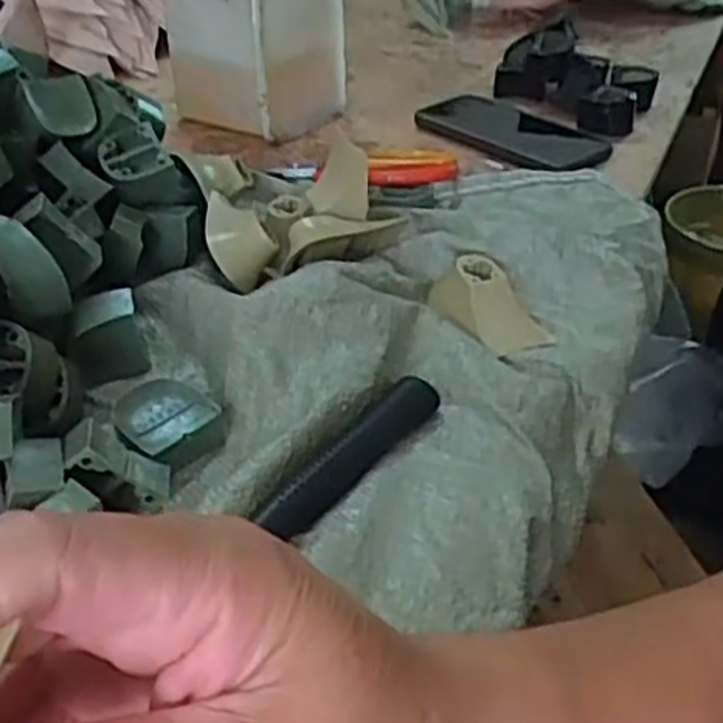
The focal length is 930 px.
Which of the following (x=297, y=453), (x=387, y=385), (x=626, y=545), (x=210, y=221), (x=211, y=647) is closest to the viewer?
(x=211, y=647)

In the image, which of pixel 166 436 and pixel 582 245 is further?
pixel 582 245

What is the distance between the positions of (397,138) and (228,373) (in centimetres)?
42.4

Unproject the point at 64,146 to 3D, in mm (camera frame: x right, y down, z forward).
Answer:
(-183, -133, 565)

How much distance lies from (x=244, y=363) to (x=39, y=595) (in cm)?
33.2

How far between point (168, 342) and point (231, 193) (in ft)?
0.49

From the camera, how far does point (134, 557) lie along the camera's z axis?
158 mm

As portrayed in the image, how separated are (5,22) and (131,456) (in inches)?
22.37

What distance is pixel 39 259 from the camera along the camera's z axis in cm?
43.8

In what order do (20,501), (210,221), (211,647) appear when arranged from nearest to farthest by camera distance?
(211,647), (20,501), (210,221)

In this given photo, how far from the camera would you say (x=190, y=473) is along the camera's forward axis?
1.439 ft

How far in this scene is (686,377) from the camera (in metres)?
1.11

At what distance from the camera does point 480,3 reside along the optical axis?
1.10m

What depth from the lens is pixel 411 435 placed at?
46.6cm

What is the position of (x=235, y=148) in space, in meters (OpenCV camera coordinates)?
(-0.111, -0.187, 0.805)

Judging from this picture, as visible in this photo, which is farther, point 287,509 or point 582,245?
point 582,245

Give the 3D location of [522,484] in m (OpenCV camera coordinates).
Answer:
(0.075, 0.058, 0.439)

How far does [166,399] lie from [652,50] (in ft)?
2.69

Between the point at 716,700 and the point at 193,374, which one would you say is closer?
the point at 716,700

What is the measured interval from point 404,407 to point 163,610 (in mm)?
317

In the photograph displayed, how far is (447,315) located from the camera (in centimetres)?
54.9

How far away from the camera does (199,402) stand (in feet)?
1.48

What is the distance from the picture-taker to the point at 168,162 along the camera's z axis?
57.8cm
